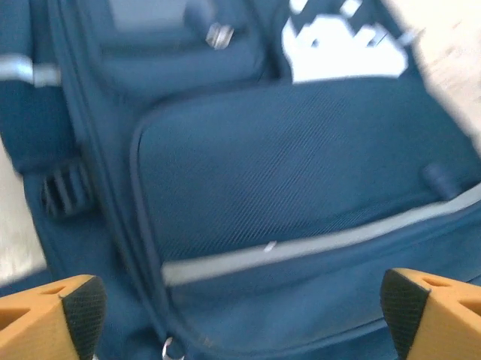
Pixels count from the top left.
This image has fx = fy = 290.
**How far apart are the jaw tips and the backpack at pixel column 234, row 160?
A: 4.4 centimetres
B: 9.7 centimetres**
B

